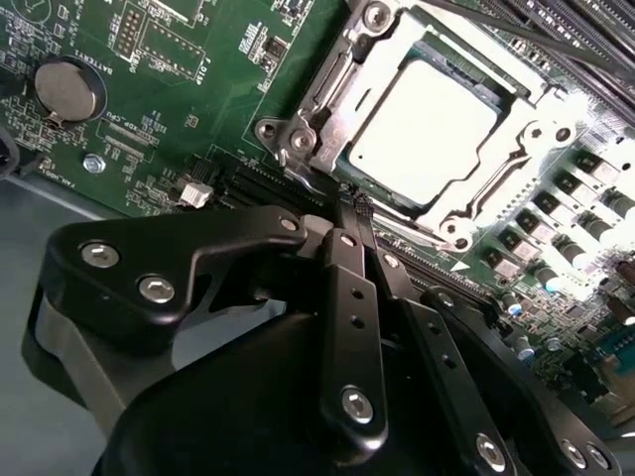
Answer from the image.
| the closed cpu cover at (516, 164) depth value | 5.8 inches |
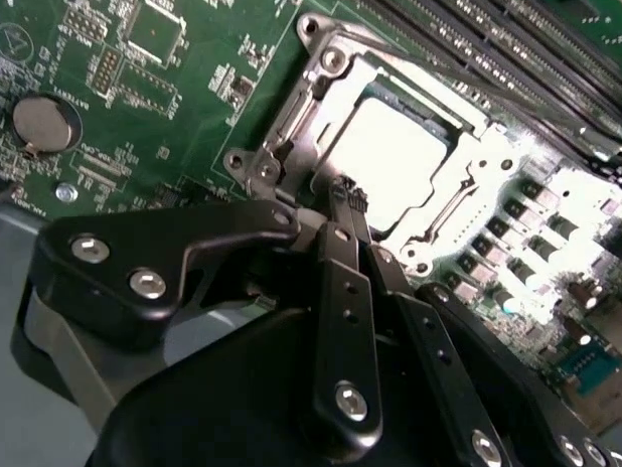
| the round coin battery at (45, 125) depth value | 5.6 inches |
